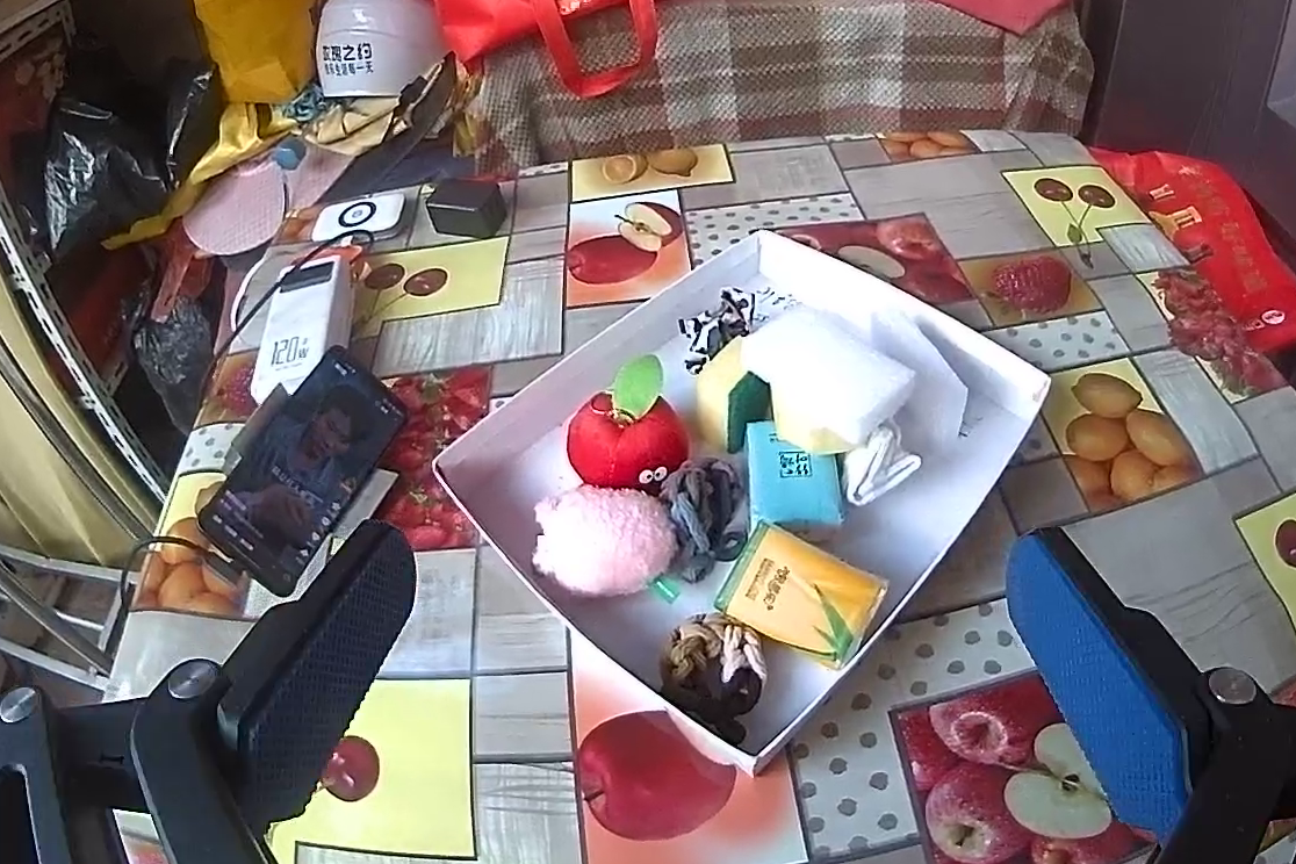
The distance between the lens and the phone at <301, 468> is 0.388 m.
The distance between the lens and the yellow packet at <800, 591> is 0.331 m.
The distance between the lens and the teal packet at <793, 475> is 0.391 m.
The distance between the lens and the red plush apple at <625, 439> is 0.397 m.
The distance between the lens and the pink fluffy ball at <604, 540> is 0.352 m.
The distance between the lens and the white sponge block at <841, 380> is 0.376 m.
